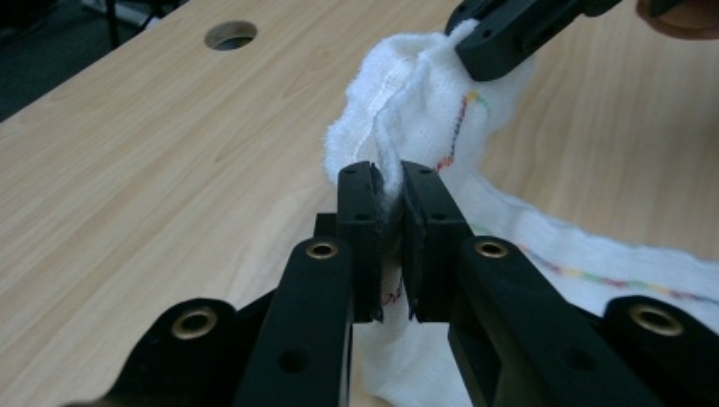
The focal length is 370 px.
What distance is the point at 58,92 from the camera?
305mm

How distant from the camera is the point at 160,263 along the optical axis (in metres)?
0.21

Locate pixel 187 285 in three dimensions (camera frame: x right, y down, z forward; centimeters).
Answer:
(-9.6, 4.5, 20.4)

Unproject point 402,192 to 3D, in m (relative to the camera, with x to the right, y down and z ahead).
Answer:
(0.011, -0.003, 0.098)

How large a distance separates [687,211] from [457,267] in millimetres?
227

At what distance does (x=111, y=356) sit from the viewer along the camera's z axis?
0.18m

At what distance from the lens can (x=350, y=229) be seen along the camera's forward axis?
78mm

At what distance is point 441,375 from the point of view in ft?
0.55

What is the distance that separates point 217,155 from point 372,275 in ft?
0.69

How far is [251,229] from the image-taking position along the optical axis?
0.22 metres

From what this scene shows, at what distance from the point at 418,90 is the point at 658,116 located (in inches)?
9.62

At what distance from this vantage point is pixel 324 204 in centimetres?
23.0

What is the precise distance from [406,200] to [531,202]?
16.0 cm

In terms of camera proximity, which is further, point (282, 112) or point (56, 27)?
point (56, 27)

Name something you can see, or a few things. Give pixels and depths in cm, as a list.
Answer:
- cloth [407, 109]: 11.7 cm

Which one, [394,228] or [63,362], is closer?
[394,228]

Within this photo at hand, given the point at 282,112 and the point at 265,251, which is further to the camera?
the point at 282,112

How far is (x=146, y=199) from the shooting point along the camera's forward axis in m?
0.24
